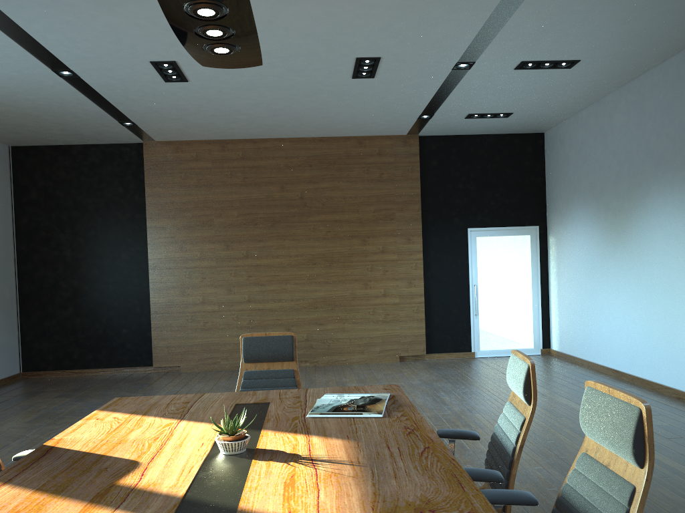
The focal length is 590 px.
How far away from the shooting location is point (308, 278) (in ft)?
31.6

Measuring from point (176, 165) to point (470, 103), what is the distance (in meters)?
4.65

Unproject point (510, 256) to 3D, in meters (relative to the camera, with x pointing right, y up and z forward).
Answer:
(2.80, 0.45, 9.91)

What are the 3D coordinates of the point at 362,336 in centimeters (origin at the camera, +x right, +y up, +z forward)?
(32, -87, 968)

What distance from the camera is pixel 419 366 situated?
9.24 meters

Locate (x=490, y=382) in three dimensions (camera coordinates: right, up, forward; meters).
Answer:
(1.94, -1.29, 7.77)

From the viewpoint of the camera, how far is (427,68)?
255 inches

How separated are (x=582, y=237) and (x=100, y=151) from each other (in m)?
7.57

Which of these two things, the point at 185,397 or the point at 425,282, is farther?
the point at 425,282

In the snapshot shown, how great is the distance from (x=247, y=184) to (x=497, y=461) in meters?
7.54

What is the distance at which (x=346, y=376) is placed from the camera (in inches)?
339

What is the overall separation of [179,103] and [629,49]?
5.19 meters

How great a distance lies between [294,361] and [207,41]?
7.61ft

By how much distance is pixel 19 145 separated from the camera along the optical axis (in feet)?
30.8

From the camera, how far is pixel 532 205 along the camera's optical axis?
32.5 feet

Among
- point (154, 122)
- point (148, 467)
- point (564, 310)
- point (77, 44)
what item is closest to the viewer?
point (148, 467)

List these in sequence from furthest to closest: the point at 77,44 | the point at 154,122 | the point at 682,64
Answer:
the point at 154,122 > the point at 682,64 > the point at 77,44

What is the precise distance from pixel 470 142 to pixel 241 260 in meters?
4.25

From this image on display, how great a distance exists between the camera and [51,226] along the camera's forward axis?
948 centimetres

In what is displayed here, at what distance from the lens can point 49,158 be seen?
9452 mm

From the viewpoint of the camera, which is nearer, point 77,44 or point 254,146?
point 77,44

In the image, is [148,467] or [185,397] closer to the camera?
[148,467]

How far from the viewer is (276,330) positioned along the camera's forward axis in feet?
31.5
